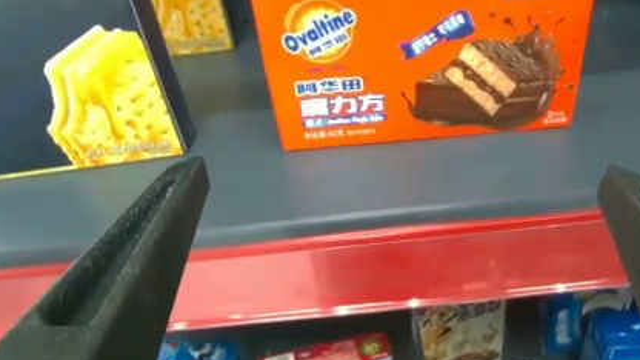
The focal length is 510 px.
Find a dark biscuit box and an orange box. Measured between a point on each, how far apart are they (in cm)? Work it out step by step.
Dark biscuit box: pixel (26, 86), depth ≈ 27.0 cm
Orange box: pixel (422, 40), depth ≈ 26.1 cm
Difference in the image plane ≈ 21.2 cm
Depth difference = 27.0 - 26.1 = 0.9 cm
Straight-line distance = sqrt(difference in the image plane^2 + depth difference^2) = sqrt(21.2^2 + 0.9^2) = 21.2 cm
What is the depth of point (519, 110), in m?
0.29
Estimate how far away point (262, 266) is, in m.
0.24
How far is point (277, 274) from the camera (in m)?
0.24
